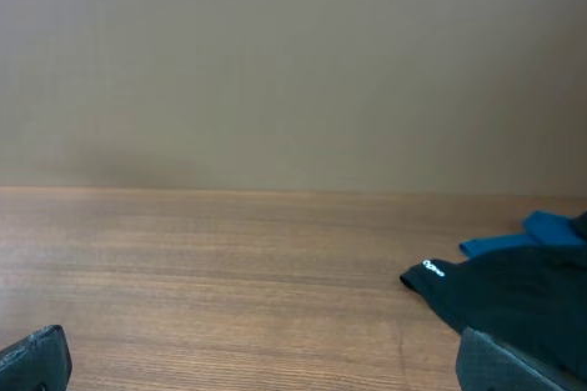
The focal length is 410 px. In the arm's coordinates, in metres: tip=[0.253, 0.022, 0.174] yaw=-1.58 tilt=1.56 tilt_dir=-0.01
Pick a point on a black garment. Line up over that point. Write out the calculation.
Black garment: at (576, 287)
Spot straight below the gripper: below the image
Error right in the image ≈ 0.286 m
Error up in the image ≈ 0.243 m
Image right, in the arm's axes = (cos(yaw), sin(yaw)) = (cos(-1.58), sin(-1.58)) = (-0.009, -1.000)
Image up, in the arm's axes = (-sin(yaw), cos(yaw)) = (1.000, -0.009)
Move = error right * image right + error up * image up = 0.286 * (-0.009, -1.000) + 0.243 * (1.000, -0.009) = (0.240, -0.288) m
Goal = tip + move = (0.253, 0.022) + (0.240, -0.288) = (0.493, -0.266) m
Distance to move = sqrt(0.240^2 + (-0.288)^2) = 0.375 m
Lined up already (within 0.02 m)? 0.375 >= 0.02, so no
